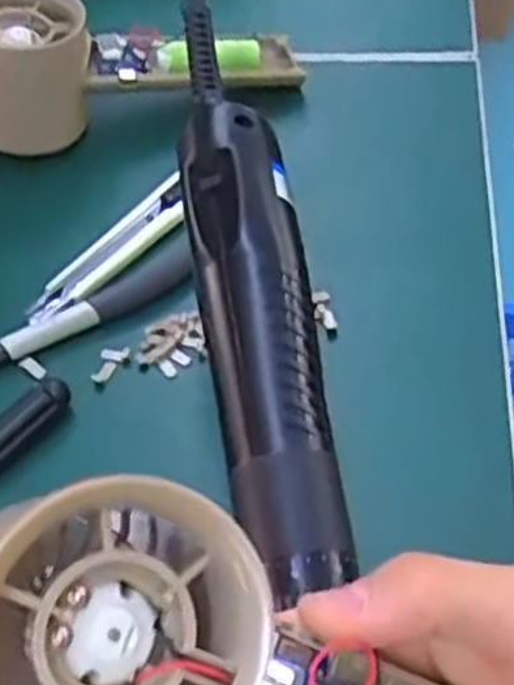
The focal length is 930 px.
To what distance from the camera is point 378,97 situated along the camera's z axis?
19.68 inches

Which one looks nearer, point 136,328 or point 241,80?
point 136,328

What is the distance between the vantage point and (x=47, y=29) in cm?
42.6

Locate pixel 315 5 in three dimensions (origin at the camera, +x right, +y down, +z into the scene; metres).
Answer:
(0.036, -0.205, 0.587)

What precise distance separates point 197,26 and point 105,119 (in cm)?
10.1

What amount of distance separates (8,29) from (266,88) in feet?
0.39

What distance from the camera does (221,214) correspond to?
12.60 inches

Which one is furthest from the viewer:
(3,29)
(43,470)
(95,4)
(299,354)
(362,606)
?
(95,4)

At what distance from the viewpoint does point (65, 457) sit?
0.35 metres

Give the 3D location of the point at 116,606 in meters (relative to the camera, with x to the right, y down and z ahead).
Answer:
(-0.027, 0.051, 0.176)

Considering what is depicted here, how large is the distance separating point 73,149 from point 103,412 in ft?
0.49

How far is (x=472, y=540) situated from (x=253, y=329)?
552 mm

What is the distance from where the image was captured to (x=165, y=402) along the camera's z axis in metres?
0.36

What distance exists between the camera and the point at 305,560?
0.27m

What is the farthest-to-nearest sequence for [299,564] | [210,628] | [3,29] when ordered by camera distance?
[3,29], [299,564], [210,628]

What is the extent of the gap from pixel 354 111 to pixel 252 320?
0.814 feet

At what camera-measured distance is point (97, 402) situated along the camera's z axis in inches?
14.18

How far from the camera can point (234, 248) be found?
315mm

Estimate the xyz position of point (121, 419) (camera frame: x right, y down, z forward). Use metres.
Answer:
(-0.051, 0.030, 0.356)

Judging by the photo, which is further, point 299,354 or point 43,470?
point 43,470

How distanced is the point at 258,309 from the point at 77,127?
0.600 feet

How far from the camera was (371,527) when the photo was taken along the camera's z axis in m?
0.79
